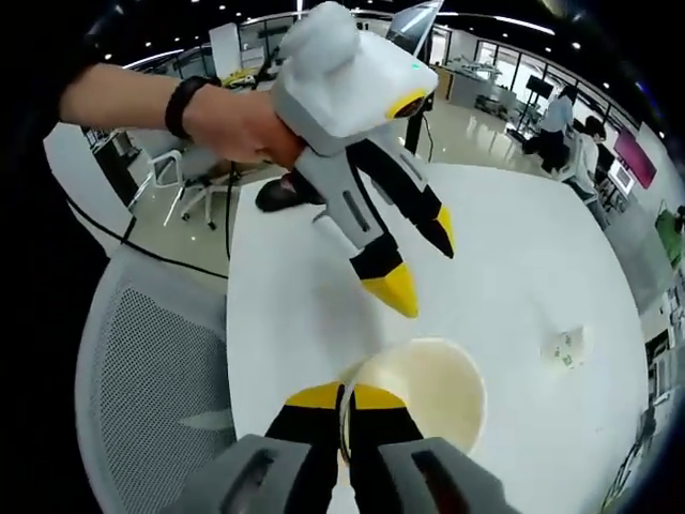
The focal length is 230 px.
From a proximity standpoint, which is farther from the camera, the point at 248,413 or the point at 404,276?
the point at 248,413

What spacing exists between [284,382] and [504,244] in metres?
0.415

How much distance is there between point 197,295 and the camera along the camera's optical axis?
25.3cm

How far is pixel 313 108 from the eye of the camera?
82 mm

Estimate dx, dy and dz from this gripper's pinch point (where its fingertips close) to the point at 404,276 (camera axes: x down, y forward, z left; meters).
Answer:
(-0.054, 0.014, -0.028)

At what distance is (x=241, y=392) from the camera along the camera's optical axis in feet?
0.709

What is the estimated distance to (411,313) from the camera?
154 mm

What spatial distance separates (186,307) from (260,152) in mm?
213

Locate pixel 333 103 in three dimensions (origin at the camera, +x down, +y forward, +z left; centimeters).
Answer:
(-7.6, 7.8, 0.4)

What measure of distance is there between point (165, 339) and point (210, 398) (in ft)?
0.318

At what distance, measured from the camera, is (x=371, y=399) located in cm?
8.9

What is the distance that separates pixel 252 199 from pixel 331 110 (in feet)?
1.141

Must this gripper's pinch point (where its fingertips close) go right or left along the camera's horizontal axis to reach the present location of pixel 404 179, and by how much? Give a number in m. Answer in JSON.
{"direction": "right", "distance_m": 0.036}

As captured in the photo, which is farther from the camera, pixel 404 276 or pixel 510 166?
pixel 510 166

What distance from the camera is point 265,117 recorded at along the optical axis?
10.3cm

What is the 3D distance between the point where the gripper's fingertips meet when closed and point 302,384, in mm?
131

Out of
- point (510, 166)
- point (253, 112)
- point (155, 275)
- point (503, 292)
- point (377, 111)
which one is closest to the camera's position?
point (377, 111)

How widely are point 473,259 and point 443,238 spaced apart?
0.174 m

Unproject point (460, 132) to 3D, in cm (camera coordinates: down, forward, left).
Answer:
(-192.0, 226.5, -157.7)

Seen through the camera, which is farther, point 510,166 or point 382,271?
point 510,166

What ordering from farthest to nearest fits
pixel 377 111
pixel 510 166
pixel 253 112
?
pixel 510 166 → pixel 253 112 → pixel 377 111

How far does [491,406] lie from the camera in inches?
7.90

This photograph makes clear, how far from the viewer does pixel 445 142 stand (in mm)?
2025

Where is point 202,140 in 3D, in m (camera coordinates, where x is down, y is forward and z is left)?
(-0.104, 0.125, 0.109)

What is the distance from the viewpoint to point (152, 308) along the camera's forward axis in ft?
0.602

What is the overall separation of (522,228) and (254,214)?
0.534 meters

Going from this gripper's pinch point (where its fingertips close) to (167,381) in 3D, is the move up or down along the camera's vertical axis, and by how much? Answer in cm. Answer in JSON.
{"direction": "down", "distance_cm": 6.9}
